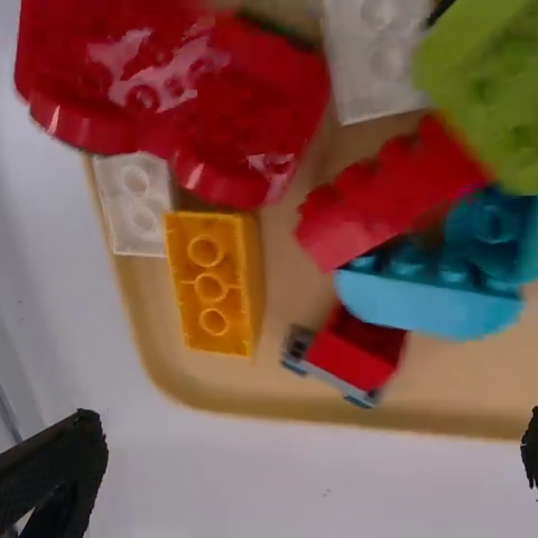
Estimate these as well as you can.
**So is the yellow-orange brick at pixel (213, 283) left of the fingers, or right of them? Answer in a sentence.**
With the gripper as reference, the yellow-orange brick at pixel (213, 283) sits to the left.

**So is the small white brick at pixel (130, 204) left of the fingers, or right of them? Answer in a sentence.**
With the gripper as reference, the small white brick at pixel (130, 204) sits to the left.

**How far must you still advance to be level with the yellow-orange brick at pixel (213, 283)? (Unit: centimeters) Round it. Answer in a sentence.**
To be level with the yellow-orange brick at pixel (213, 283), the gripper must still advance 9 centimeters.

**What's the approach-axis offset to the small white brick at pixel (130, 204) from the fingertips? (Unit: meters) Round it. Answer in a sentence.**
Measured along the approach axis, the fingertips are short of the small white brick at pixel (130, 204) by 0.11 meters.

